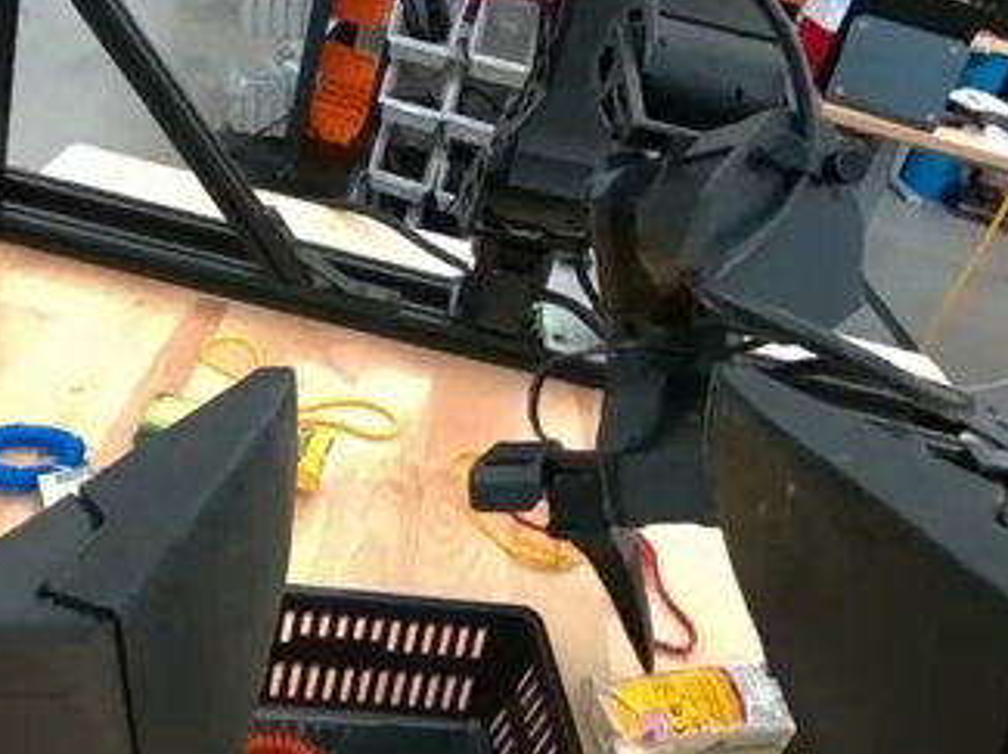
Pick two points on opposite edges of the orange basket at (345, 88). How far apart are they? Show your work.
Physical size ~ 25.6 cm
Edge pixels: (333, 144), (353, 47)
Size in the image = sqrt((353 - 333)**2 + (144 - 47)**2) = 99 px
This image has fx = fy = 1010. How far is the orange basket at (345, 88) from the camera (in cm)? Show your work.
Depth = focal length * physical size / size in the image = 1010 * 25.6 / 99 = 261.2 cm
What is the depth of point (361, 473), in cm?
53.5
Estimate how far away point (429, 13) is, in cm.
236.0
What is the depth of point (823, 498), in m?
0.08
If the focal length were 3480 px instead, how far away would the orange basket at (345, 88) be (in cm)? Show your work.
Depth = focal length * physical size / size in the image = 3480 * 25.6 / 99 = 899.9 cm
